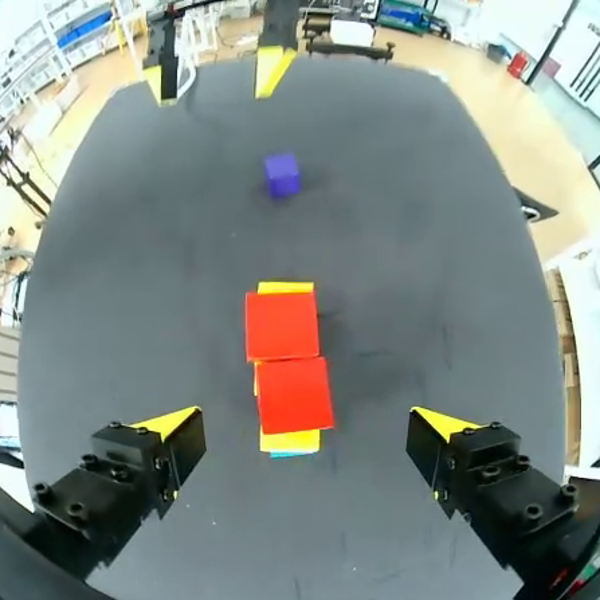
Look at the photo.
Say which is more distant from the camera: the small red cube at [294, 402] or the purple cube at [282, 168]. Reply in plain English.
The purple cube is deeper.
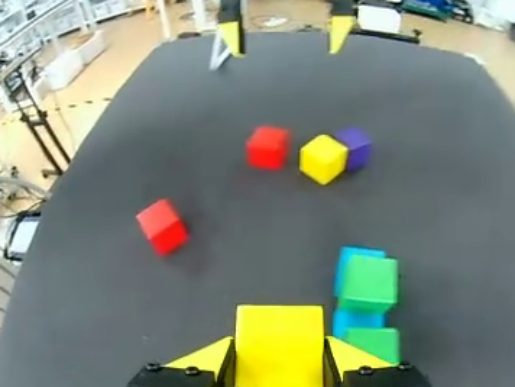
Say which is more distant from the camera: the yellow cube at [324, 157] or the red cube at [159, 222]. Reply in plain English.
The yellow cube is deeper.
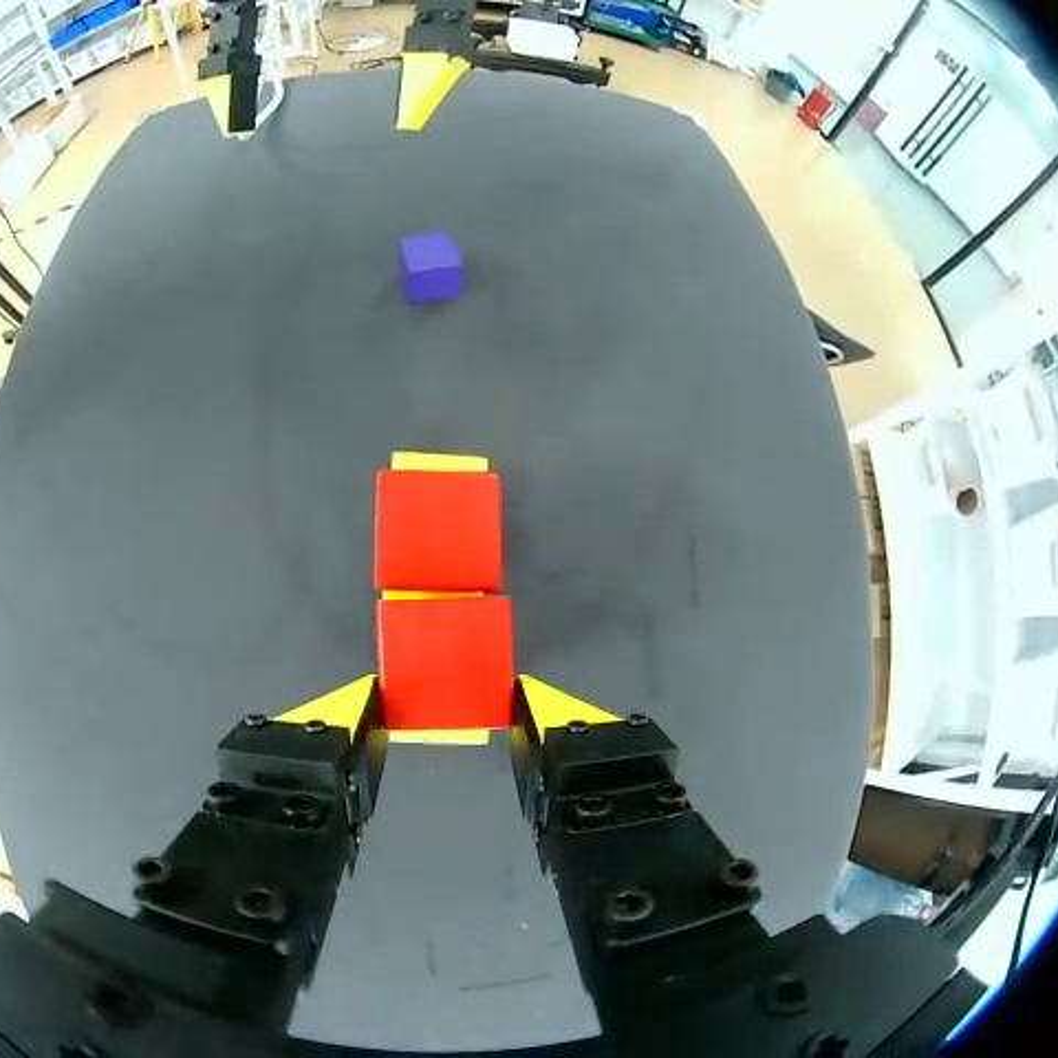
Say which is more distant from the camera: the red cube at [441, 649] or the purple cube at [433, 265]. Reply in plain English.
The purple cube is deeper.
